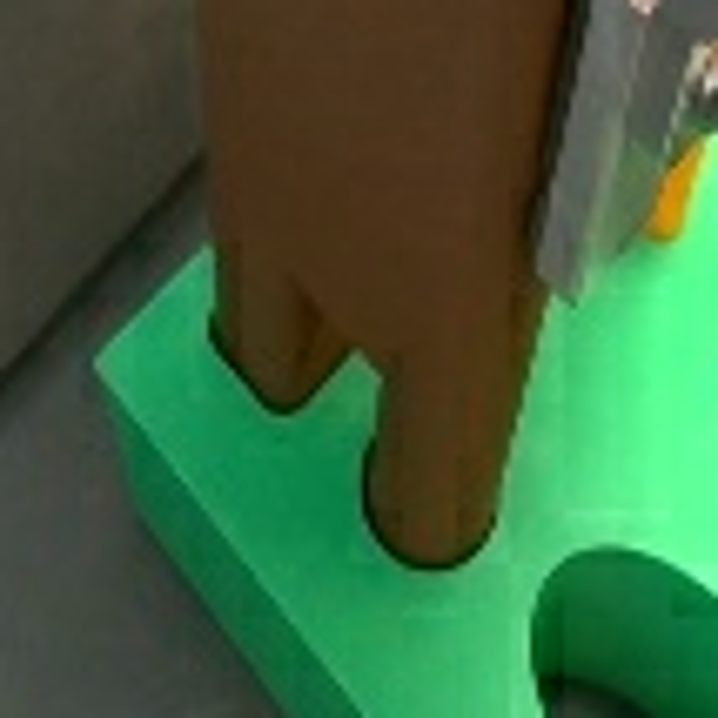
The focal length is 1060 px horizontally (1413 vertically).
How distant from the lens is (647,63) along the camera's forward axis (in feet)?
0.36

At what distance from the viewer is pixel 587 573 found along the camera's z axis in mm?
204

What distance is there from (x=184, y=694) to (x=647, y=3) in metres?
0.17

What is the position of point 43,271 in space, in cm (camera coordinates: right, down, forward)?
(-8.2, -1.7, 27.0)

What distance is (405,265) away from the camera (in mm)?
157

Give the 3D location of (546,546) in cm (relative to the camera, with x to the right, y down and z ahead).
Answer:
(3.5, 2.6, 19.7)

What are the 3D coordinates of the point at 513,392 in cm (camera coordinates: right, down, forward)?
(2.5, 0.4, 17.6)

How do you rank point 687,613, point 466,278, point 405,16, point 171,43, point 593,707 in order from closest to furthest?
point 405,16
point 466,278
point 687,613
point 593,707
point 171,43

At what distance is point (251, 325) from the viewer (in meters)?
0.21

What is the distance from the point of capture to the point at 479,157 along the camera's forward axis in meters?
0.13

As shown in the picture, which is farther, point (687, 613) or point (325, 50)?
point (687, 613)

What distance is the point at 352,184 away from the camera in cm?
15.8

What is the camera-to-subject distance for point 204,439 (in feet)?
0.68

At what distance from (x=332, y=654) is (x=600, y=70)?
0.10m

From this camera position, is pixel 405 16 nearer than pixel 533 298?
Yes

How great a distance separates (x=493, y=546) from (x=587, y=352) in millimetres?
39

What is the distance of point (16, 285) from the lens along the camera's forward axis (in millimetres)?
266

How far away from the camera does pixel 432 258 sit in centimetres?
15.1

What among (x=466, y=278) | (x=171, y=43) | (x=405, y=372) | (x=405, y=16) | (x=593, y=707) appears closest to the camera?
(x=405, y=16)

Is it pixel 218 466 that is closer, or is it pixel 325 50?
pixel 325 50

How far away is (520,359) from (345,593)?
49 millimetres

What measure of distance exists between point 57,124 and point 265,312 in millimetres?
96
